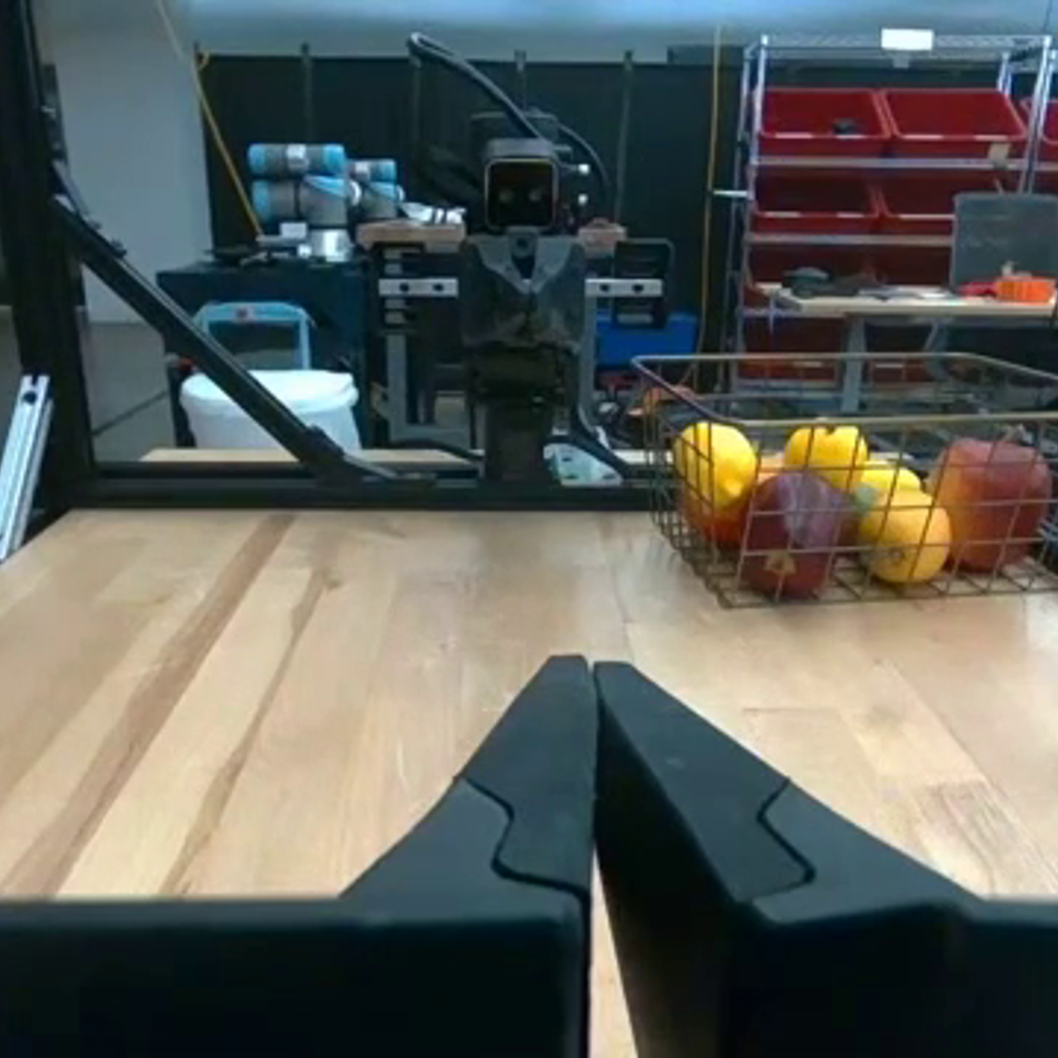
**Which way, leftward or rightward in the camera's view, must the yellow lemon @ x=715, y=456 be slid to knock into the red apple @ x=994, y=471?
1) leftward
2) rightward**
2

**From the camera's view, which of left or right makes the statement 'the yellow lemon lies to the ___ of the red apple' untrue?
1) right
2) left**
1

